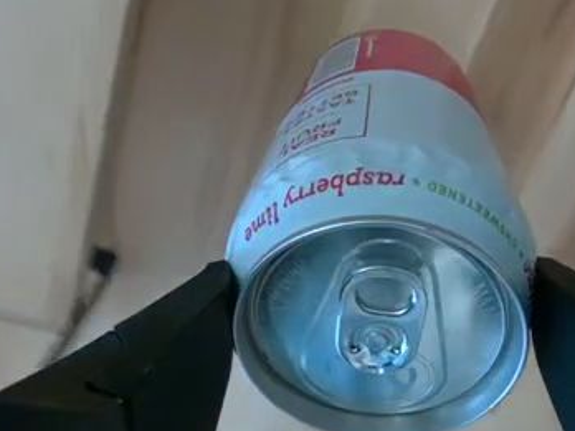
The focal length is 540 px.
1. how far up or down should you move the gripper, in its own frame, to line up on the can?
0.6 inches up
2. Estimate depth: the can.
Around 3.8 inches
